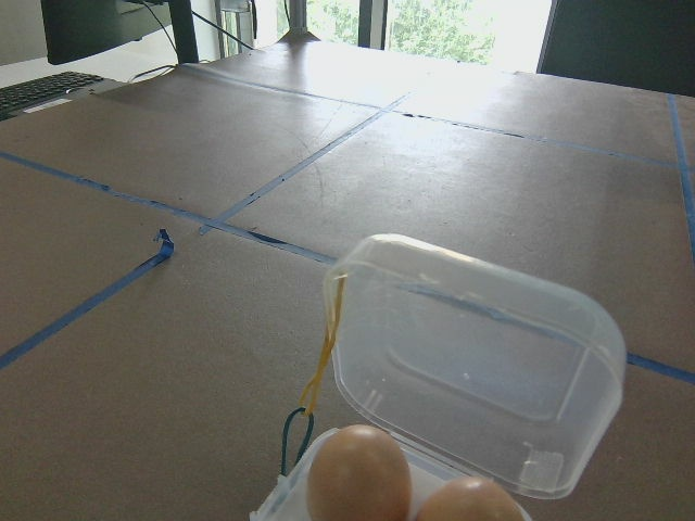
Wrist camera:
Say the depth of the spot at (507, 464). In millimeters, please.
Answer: Estimated at 254 mm.
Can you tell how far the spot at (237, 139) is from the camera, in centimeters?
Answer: 63.6 cm or so.
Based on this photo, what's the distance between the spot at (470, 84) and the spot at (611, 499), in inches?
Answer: Somewhere around 31.9 in.
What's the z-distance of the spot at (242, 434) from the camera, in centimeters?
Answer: Approximately 27.0 cm.
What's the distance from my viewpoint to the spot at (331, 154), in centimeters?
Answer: About 60.7 cm from the camera.
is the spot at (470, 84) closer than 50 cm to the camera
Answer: no
